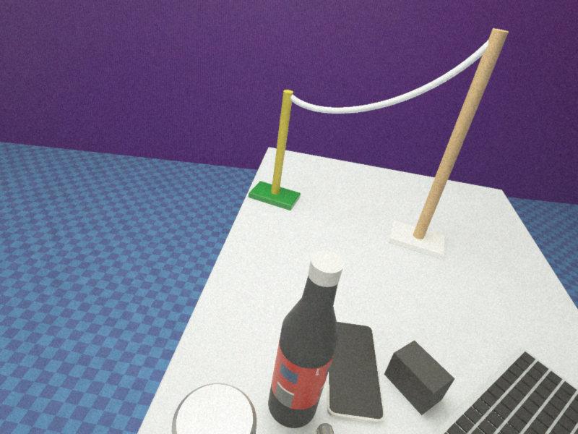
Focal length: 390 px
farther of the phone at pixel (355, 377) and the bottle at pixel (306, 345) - the phone
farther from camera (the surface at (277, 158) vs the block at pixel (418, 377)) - the surface at (277, 158)
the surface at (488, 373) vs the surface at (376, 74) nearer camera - the surface at (488, 373)
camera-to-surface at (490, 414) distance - 48.6 cm
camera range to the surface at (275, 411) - 45.5 cm
